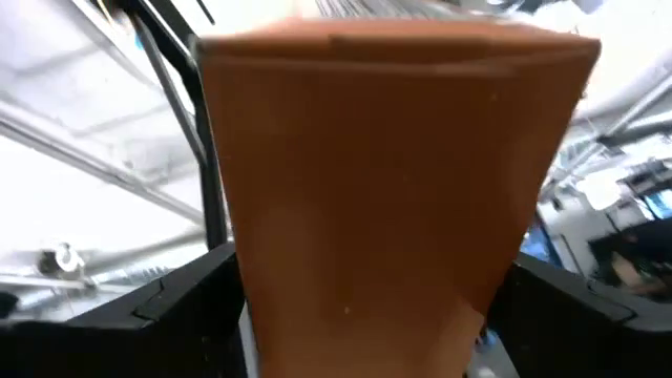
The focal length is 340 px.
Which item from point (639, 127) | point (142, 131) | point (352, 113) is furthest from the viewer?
point (639, 127)

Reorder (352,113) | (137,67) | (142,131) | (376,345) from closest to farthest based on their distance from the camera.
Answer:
(352,113) < (376,345) < (137,67) < (142,131)

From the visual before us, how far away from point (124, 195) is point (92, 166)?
20.99 inches

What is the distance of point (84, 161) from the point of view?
3088 mm

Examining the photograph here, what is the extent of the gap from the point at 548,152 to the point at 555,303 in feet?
0.107

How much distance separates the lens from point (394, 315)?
0.084m

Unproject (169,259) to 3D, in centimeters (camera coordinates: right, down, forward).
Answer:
(-218.1, 93.1, 457.1)

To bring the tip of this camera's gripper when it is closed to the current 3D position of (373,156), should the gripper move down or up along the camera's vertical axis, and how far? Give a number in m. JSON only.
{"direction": "up", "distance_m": 0.025}

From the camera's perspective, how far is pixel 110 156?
319.7 cm

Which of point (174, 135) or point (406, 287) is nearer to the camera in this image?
point (406, 287)

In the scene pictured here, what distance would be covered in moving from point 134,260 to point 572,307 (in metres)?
5.231

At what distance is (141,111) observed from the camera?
2946 mm

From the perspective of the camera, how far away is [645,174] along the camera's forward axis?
407.4 cm

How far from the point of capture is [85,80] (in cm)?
255.5

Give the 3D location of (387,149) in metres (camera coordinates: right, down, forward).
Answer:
(0.010, -0.008, 0.063)

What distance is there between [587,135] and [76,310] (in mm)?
6962

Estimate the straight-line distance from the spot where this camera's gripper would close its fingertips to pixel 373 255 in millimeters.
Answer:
34

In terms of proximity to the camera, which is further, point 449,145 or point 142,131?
point 142,131

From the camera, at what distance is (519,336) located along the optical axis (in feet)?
0.277

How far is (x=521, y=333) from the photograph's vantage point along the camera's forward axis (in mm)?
84

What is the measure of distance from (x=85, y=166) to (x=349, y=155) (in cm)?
382.1

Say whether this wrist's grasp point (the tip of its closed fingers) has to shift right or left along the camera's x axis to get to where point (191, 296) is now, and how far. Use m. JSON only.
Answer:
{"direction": "left", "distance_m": 0.040}

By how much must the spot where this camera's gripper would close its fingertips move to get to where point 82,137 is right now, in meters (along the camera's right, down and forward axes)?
(-2.176, -0.485, 2.827)

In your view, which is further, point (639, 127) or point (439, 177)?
point (639, 127)

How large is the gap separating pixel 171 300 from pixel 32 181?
13.298 feet

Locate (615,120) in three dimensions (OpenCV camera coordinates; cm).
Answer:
(352.4, -87.4, 418.2)

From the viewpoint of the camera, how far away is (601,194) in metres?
4.344
